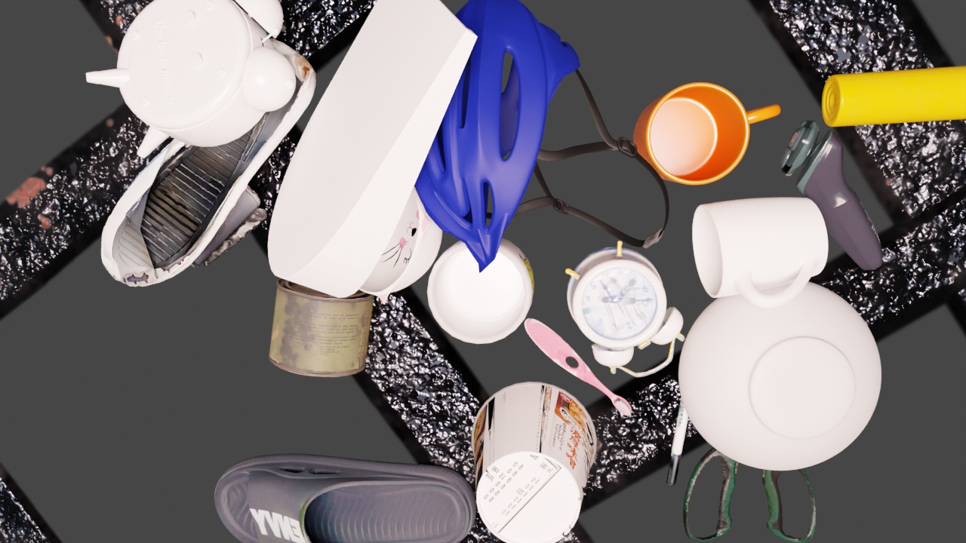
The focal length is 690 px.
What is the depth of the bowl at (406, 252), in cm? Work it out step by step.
Edge pixels: (416, 192), (364, 292)
True size ≈ 10.2 cm
Size in pixels = √((416 − 364)² + (292 − 192)²) = 113 px
Distance from the camera = focal length × true size / size in pixels = 690 × 10.2 / 113 = 62.3 cm
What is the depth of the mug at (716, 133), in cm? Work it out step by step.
Edge pixels: (641, 113), (780, 113)
True size ≈ 11.5 cm
Size in pixels = 780 − 641 = 139 px
Distance from the camera = focal length × true size / size in pixels = 690 × 11.5 / 139 = 57.1 cm
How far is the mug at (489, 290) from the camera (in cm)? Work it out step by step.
Edge pixels: (427, 291), (534, 291)
True size ≈ 9.7 cm
Size in pixels = 534 − 427 = 107 px
Distance from the camera = focal length × true size / size in pixels = 690 × 9.7 / 107 = 62.6 cm
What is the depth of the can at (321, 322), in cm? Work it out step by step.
Edge pixels: (272, 324), (368, 337)
True size ≈ 9.0 cm
Size in pixels = √((368 − 272)² + (337 − 324)²) = 97 px
Distance from the camera = focal length × true size / size in pixels = 690 × 9.0 / 97 = 64.0 cm
